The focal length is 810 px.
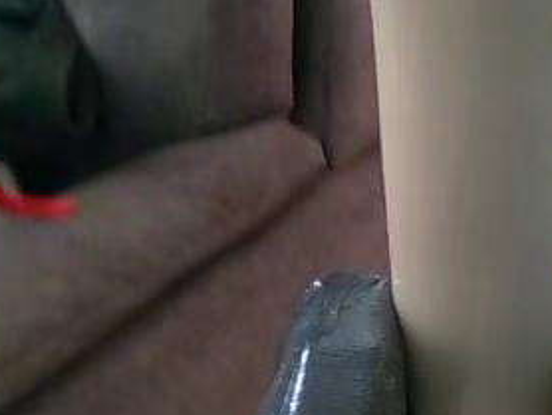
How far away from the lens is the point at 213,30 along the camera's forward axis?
0.820 metres

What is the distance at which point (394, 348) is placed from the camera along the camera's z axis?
0.079 metres

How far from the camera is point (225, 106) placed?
83.9 cm

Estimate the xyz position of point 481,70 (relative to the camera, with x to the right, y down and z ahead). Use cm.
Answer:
(1.7, -1.1, 6.4)

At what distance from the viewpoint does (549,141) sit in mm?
67

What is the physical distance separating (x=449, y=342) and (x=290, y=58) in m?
0.795

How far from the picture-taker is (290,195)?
0.843 meters

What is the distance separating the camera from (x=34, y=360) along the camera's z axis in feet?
2.108

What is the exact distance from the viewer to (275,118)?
2.811ft

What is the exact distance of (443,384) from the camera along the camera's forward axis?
0.083 m

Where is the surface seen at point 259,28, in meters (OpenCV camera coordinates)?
(-0.013, -0.175, 0.828)

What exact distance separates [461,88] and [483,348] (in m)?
0.028

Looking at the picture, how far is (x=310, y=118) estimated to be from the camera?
0.865m

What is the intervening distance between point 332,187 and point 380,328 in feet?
2.587

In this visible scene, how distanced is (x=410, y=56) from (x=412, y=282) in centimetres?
2.3

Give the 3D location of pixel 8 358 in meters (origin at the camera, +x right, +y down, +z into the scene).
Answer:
(-0.192, 0.112, 0.630)
